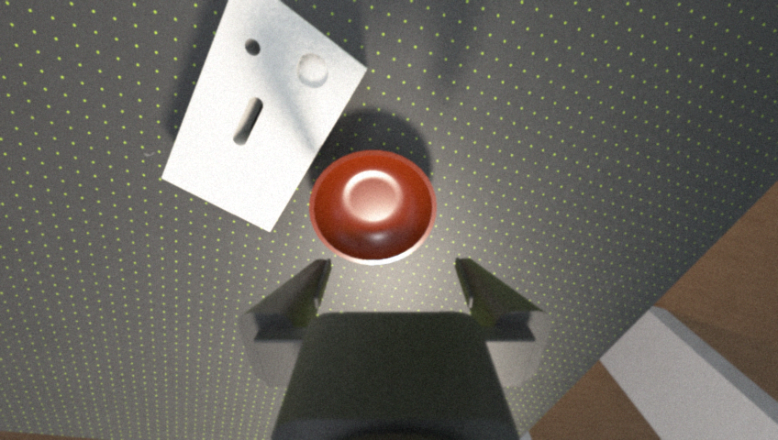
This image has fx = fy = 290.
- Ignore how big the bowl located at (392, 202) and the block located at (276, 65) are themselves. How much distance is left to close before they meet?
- 8 millimetres
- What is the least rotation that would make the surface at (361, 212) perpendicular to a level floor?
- 90°
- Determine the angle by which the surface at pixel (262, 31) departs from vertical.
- 90°
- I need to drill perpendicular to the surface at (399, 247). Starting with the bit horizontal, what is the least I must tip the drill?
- 27°
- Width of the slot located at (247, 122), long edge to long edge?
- 7 millimetres
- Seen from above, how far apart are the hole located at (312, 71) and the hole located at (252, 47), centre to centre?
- 29 millimetres
